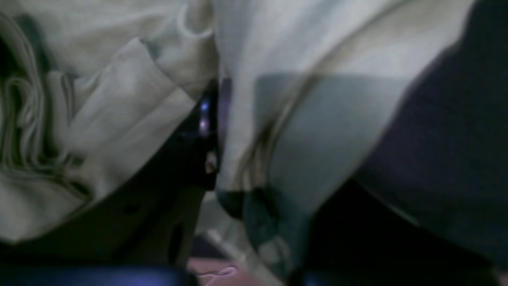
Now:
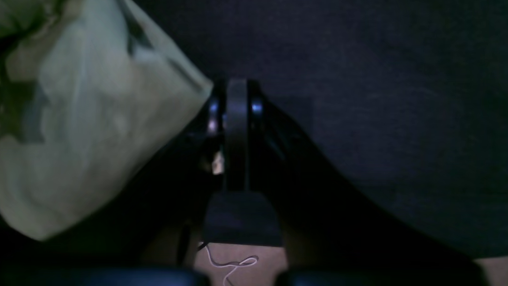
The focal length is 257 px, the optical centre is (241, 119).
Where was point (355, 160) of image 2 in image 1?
hidden
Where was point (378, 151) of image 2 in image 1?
hidden
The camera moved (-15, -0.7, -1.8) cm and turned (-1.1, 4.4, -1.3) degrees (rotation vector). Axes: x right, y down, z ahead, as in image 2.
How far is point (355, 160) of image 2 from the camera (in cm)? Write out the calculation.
Same point in image 1: hidden, so can't triangulate
Depth ≈ 19.4 cm
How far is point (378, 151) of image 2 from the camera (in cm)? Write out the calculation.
Same point in image 1: hidden, so can't triangulate
Depth ≈ 18.9 cm
